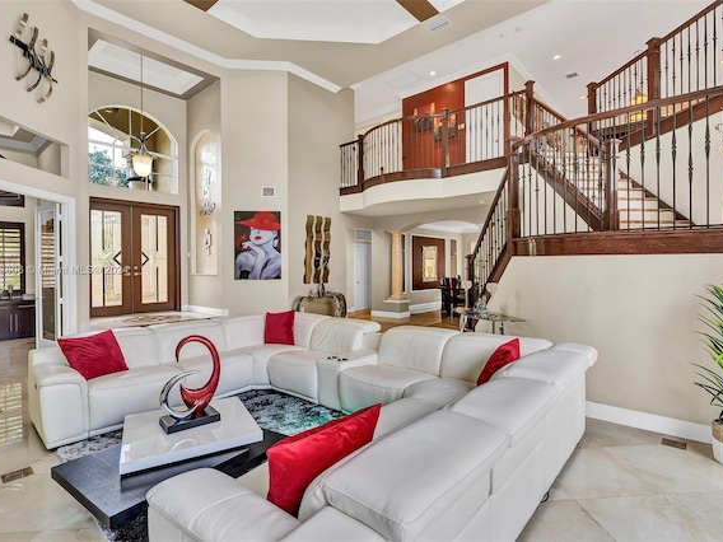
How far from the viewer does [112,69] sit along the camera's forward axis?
709 centimetres

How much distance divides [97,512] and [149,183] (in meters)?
7.32

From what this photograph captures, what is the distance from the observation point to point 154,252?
25.4 feet

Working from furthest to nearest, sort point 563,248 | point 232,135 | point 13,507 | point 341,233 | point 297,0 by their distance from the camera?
point 341,233
point 232,135
point 297,0
point 563,248
point 13,507

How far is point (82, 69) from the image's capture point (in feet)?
18.0

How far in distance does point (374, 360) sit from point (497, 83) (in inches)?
273

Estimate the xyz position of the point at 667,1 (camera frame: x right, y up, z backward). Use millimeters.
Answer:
(4718, 4146, -5957)

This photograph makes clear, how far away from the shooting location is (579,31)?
6746mm

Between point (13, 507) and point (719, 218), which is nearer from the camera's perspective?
point (13, 507)

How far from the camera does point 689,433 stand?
9.50 feet

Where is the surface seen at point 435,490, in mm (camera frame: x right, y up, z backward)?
(191, -562, -1006)

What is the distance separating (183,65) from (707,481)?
8.06m

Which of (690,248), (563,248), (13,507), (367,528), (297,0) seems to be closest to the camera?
(367,528)

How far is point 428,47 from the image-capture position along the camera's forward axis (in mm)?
6727

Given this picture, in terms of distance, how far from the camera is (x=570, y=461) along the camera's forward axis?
259 cm

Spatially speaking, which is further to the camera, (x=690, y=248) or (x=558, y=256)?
(x=558, y=256)

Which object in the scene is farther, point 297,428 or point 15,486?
point 297,428

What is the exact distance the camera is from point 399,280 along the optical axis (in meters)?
9.73

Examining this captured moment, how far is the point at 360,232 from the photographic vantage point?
9.73m

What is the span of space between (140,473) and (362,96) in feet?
31.1

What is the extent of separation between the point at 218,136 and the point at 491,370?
6.62 meters

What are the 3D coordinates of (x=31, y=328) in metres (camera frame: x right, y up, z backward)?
(-5.68, -1.00, -6.99)

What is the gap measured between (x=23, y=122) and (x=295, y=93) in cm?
416
